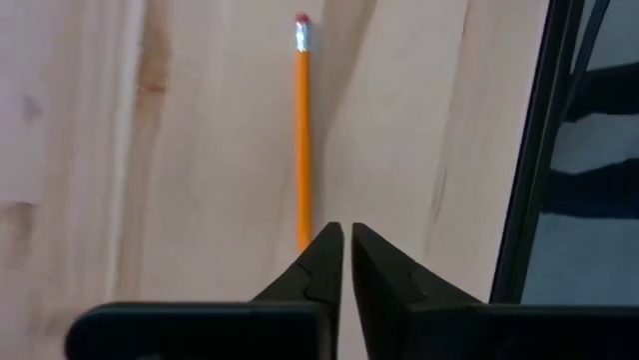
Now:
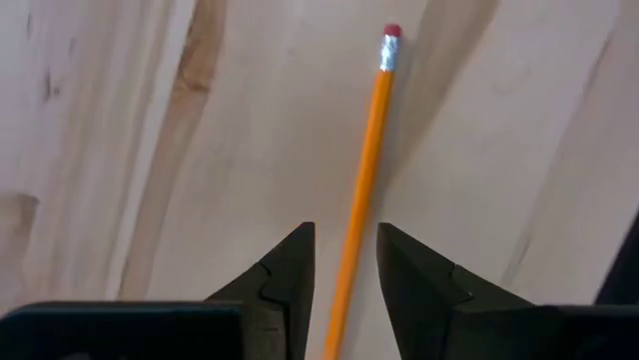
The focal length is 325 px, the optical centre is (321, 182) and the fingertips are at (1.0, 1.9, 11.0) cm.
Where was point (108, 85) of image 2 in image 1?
[81, 98]
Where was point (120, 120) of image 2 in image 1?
[95, 127]
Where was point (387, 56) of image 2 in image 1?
[302, 38]
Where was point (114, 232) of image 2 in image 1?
[105, 225]
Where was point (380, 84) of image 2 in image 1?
[300, 63]
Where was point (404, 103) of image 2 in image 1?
[323, 75]
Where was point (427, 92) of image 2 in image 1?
[339, 63]
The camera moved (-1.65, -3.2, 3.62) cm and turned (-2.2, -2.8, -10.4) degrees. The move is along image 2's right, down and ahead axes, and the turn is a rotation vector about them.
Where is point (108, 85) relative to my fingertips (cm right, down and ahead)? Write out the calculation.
Match in image 1: (81, 98)
Lens distortion: small
Corrected for the turn = (81, 98) rotated by (2.2, 2.8, 10.4) degrees = (121, 48)
Shift in y = 48 − 85 = -37 px
Pixels from centre = 48 − 182 = -134 px
Depth = (focal length × move down − pixels from centre × move ahead) ÷ shift = (325 × (-3.2) − (-134) × 3.62) ÷ (-37) = (-1040 − (-485.08)) ÷ (-37) = -554.92 ÷ (-37) = 15.0 cm
Right of the camera ≈ -10.0 cm
Down from the camera ≈ -4.6 cm
Offset = (right, down, depth) − fingertips = (-10.0, -4.6, 15.0) − (1.0, 1.9, 11.0) = (-11.0, -6.5, 4.0) cm
Is that point where the fingertips would close? no
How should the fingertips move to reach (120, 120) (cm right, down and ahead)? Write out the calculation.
Match in image 1: (95, 127)
Lens distortion: small
Corrected for the turn = (95, 127) rotated by (2.2, 2.8, 10.4) degrees = (130, 78)
Shift in y = 78 − 120 = -42 px
Pixels from centre = 78 − 182 = -104 px
Depth = (focal length × move down − pixels from centre × move ahead) ÷ shift = (325 × (-3.2) − (-104) × 3.62) ÷ (-42) = (-1040 − (-376.48)) ÷ (-42) = -663.52 ÷ (-42) = 15.8 cm
Right of the camera ≈ -9.9 cm
Down from the camera ≈ -3.1 cm
Offset = (right, down, depth) − fingertips = (-9.9, -3.1, 15.8) − (1.0, 1.9, 11.0) = (-10.9, -5.0, 4.8) cm
Is that point where the fingertips would close? no
